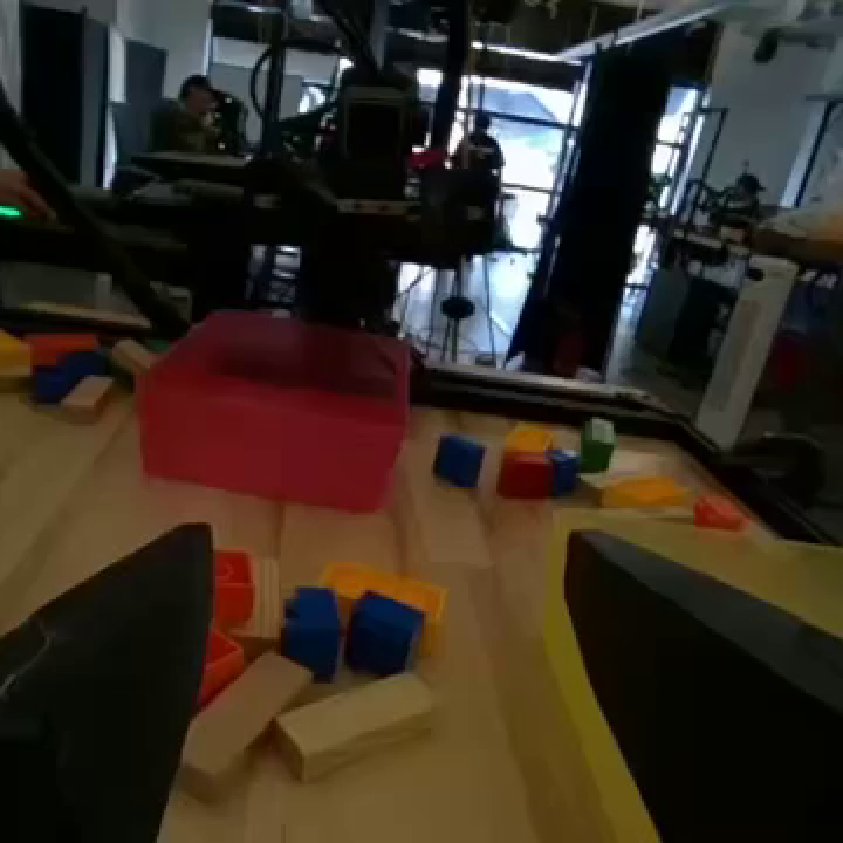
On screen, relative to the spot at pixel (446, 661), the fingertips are higher.
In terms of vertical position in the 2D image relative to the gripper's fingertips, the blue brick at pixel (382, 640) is further down.
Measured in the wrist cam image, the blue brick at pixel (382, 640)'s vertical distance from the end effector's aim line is 16.0 centimeters down.
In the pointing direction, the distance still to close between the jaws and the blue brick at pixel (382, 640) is 19.9 centimeters.
